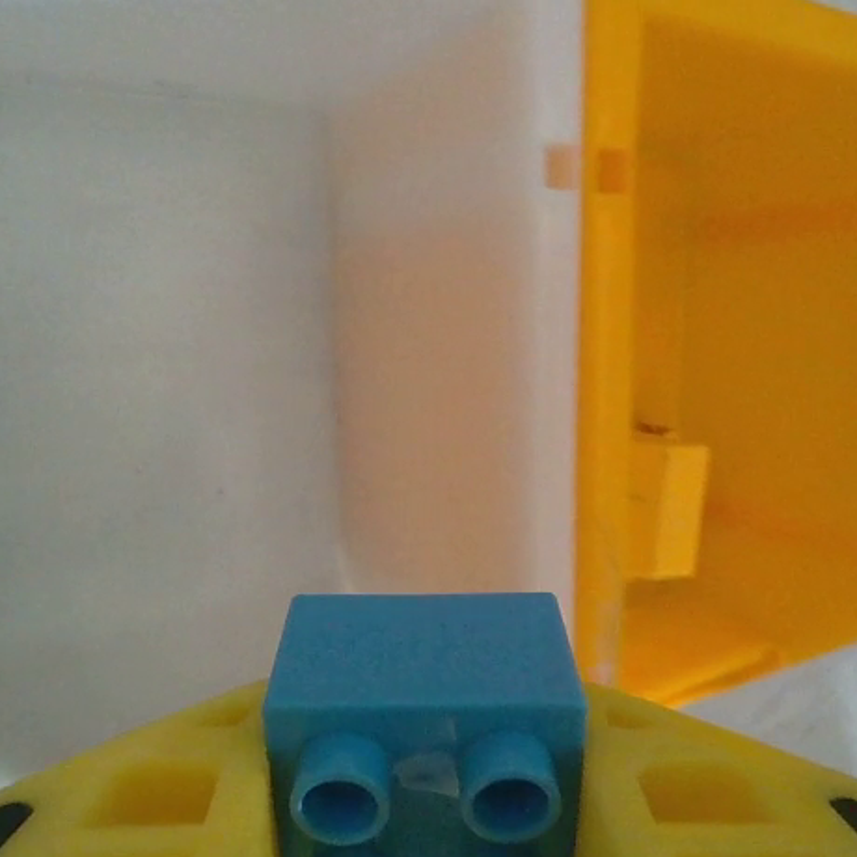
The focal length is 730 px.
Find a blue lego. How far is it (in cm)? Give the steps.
Position in the image: (425, 714)
Edges: (267, 741), (584, 741)
Apparent size = 584 - 267 = 317 px
Real size ~ 3.1 cm
Depth = focal length * real size / apparent size = 730 * 3.1 / 317 = 7.1 cm
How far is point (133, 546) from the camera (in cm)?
16.6
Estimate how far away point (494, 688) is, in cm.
7.2
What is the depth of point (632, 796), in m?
0.064
